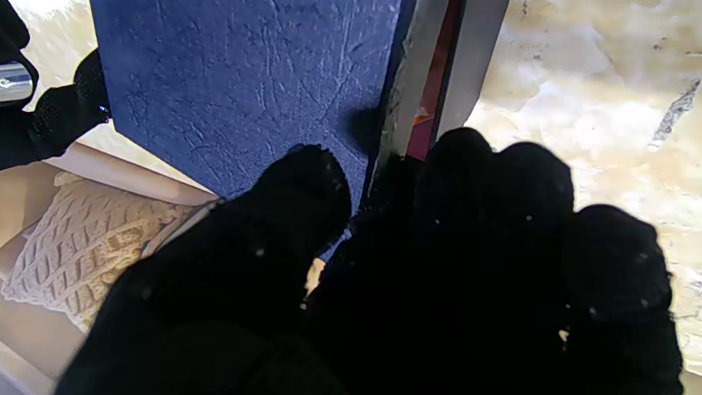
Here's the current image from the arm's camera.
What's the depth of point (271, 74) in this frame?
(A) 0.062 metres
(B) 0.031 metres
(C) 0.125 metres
(C)
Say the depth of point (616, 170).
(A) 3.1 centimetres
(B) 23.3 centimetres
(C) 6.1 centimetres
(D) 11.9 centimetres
(B)
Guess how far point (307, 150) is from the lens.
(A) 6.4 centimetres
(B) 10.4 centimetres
(B)
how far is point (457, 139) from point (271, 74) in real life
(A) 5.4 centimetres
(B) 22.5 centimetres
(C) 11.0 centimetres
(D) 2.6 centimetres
(A)
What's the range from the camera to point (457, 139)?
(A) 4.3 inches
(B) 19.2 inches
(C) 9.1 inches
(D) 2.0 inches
(A)
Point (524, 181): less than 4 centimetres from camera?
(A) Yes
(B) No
(B)
